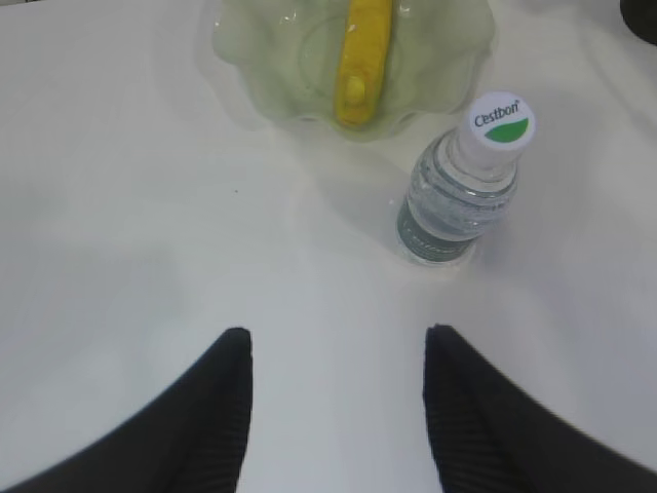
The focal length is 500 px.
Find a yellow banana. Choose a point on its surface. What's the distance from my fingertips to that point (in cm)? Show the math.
Where the fingertips would meet: pixel (340, 379), depth ≈ 12.0 cm
Yellow banana: pixel (365, 67), depth ≈ 39.9 cm
Forward = object depth − fingertip depth = 39.9 − 12.0 = 27.9 cm
Right of the fingertips ≈ 2.7 cm
Down from the fingertips ≈ -16.4 cm
Total distance = √(forward² + right² + down²) = √(27.9² + 2.7² + (-16.4)²) = 32.5 cm
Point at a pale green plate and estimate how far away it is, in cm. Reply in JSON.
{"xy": [283, 43], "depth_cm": 44.8}
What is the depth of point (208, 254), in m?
0.40
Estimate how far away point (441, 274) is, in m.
0.39
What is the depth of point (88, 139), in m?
0.43
